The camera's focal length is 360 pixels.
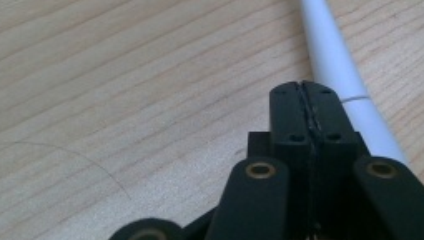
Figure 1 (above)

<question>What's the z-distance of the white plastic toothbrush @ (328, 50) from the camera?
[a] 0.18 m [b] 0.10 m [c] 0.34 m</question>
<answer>[b] 0.10 m</answer>
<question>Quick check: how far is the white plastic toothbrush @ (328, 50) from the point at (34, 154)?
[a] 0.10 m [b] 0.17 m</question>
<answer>[a] 0.10 m</answer>
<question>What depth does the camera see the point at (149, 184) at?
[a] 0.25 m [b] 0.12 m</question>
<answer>[b] 0.12 m</answer>
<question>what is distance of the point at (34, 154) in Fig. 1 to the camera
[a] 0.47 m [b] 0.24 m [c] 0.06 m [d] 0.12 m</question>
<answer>[d] 0.12 m</answer>
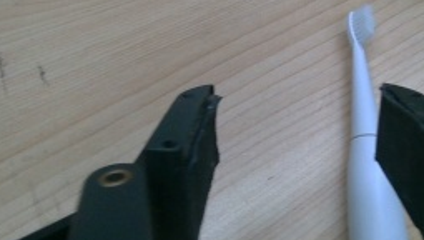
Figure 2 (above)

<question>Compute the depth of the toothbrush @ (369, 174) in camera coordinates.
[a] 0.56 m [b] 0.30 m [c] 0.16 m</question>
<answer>[c] 0.16 m</answer>
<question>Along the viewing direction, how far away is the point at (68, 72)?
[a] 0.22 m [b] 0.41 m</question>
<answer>[a] 0.22 m</answer>
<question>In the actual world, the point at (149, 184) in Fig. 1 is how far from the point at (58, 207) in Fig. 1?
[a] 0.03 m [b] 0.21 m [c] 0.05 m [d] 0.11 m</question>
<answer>[a] 0.03 m</answer>
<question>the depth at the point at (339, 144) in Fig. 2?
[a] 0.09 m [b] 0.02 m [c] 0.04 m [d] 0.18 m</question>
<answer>[d] 0.18 m</answer>
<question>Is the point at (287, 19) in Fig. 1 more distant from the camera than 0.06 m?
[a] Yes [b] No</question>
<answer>[a] Yes</answer>
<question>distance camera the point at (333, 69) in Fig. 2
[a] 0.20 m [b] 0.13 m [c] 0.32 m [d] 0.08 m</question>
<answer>[a] 0.20 m</answer>
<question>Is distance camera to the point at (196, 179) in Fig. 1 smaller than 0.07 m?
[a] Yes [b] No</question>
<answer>[b] No</answer>
